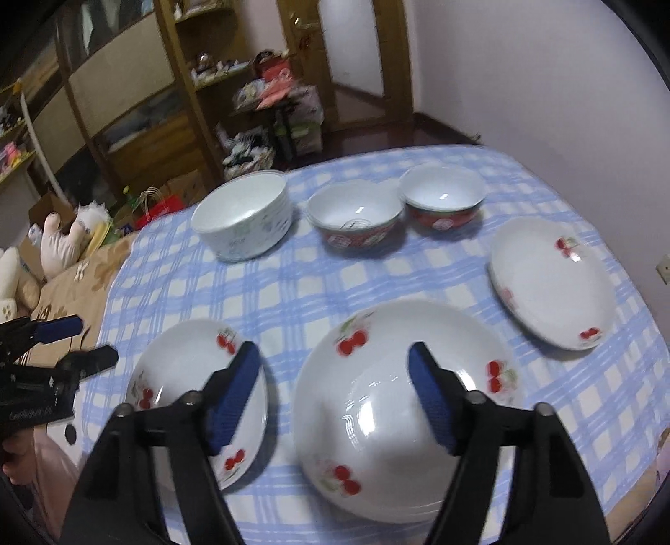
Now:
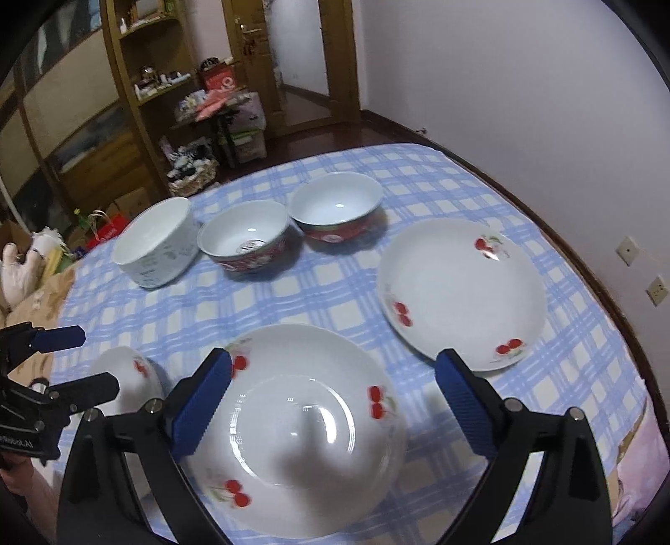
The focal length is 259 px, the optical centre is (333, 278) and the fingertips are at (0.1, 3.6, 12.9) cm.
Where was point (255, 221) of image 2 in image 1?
[363, 201]
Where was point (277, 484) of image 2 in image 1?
[390, 469]
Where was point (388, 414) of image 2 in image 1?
[506, 387]
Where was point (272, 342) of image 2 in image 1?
[397, 317]
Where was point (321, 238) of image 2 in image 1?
[432, 223]
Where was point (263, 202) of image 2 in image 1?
[369, 183]
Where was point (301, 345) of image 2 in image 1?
[425, 321]
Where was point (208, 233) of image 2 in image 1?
[313, 207]
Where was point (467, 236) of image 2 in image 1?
[550, 235]
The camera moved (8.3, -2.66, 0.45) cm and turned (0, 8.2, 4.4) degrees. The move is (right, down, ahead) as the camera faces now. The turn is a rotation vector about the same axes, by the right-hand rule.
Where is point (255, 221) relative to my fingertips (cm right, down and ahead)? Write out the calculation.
In image 1: (363, 201)
Lens distortion: too large to triangulate
Estimated depth ≈ 33.6 cm
Right of the camera ≈ -10.7 cm
Down from the camera ≈ -7.8 cm
From the fingertips = (right, down, depth) - fingertips = (-10.7, -7.8, 33.6) - (0.1, 3.6, 12.9) = (-10.8, -11.4, 20.7) cm
Would closing now pinch that exact spot? no
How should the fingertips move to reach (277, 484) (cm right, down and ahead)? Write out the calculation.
In image 1: (390, 469)
Lens distortion: too large to triangulate
Estimated depth ≈ 16.5 cm
Right of the camera ≈ -4.9 cm
Down from the camera ≈ 17.6 cm
From the fingertips = (right, down, depth) - fingertips = (-4.9, 17.6, 16.5) - (0.1, 3.6, 12.9) = (-5.0, 14.0, 3.6) cm
Would closing now pinch that exact spot? no
